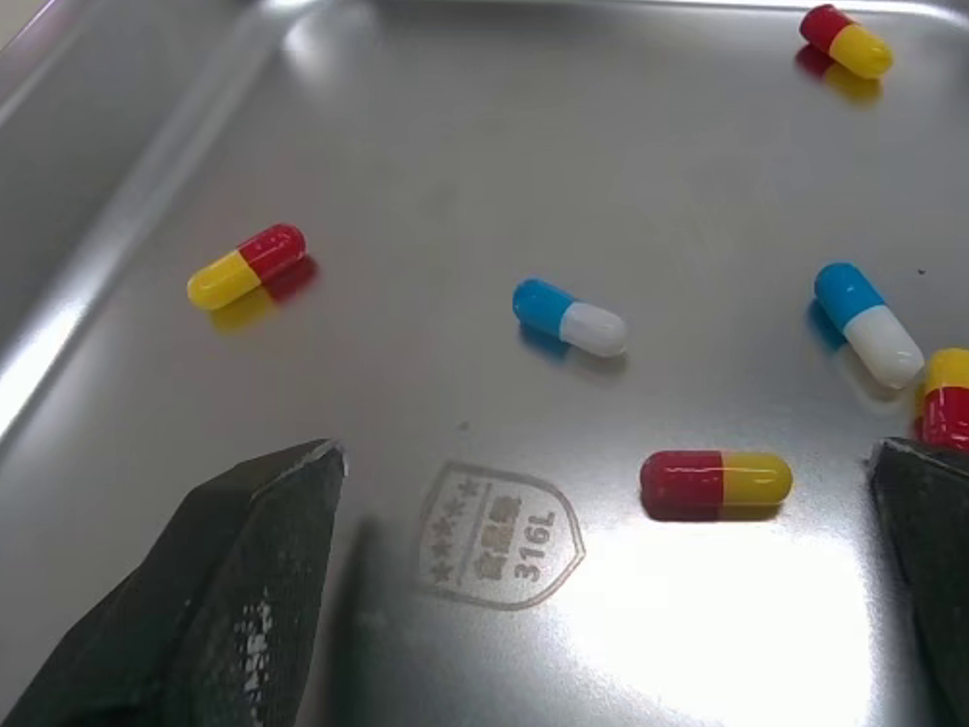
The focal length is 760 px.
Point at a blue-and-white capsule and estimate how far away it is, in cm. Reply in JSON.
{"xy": [546, 308], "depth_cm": 11.9}
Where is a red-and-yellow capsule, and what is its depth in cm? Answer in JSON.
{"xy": [279, 246], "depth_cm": 13.2}
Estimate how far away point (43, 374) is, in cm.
13.2
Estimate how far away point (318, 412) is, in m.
0.124
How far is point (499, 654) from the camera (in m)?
0.100
